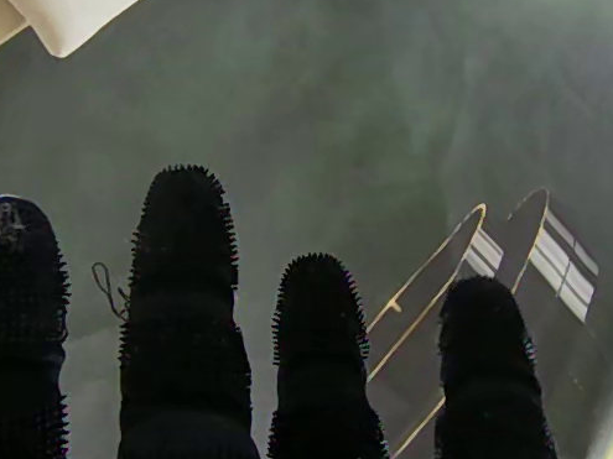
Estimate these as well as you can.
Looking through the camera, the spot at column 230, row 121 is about 726 mm away.
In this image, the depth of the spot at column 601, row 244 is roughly 972 mm.
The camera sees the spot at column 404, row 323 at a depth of 804 mm.
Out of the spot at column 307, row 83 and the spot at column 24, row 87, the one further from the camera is the spot at column 307, row 83.
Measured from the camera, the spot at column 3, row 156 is 594 mm away.
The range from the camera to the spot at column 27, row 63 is 611 mm.
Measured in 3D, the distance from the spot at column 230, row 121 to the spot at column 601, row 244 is 581 mm.
